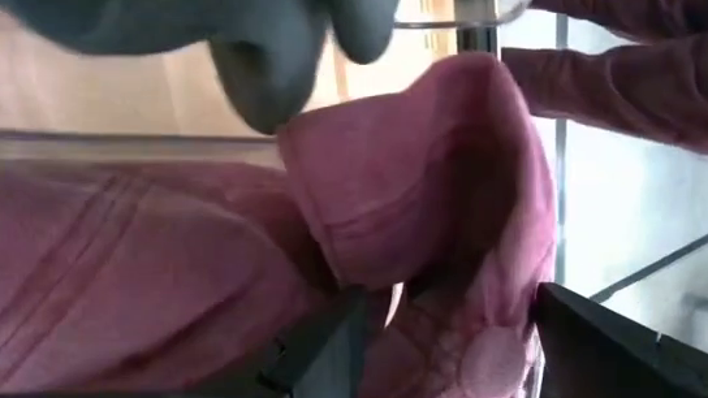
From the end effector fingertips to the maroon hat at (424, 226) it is 2.1 cm.
